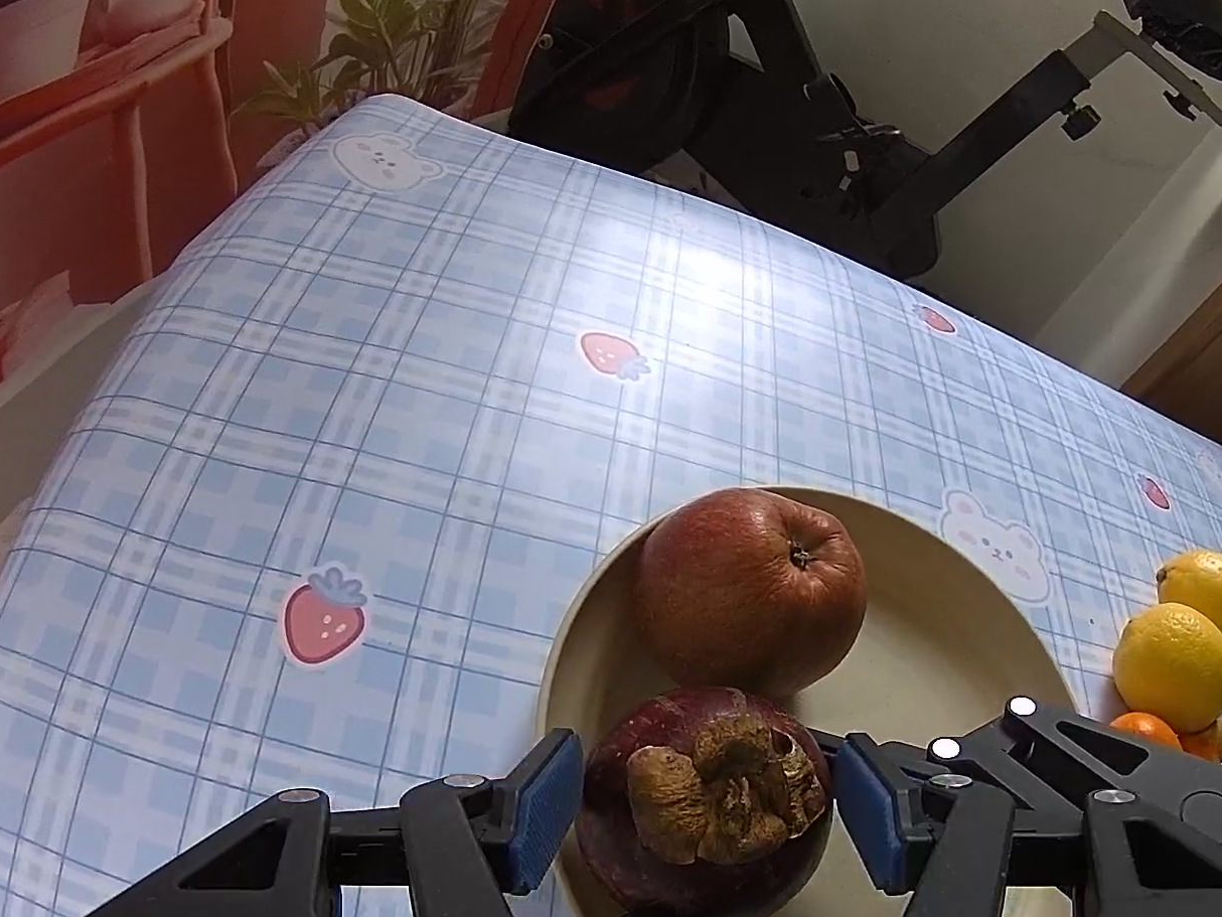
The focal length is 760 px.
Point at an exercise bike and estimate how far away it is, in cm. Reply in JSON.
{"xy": [824, 140], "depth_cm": 74.1}
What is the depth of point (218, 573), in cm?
18.4
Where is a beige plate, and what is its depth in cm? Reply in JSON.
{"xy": [945, 633], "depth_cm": 26.7}
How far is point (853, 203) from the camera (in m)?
0.933
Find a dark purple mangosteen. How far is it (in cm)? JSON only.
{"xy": [704, 814], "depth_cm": 13.0}
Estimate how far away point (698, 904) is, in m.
0.133
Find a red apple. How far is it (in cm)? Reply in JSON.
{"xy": [754, 593], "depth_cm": 18.4}
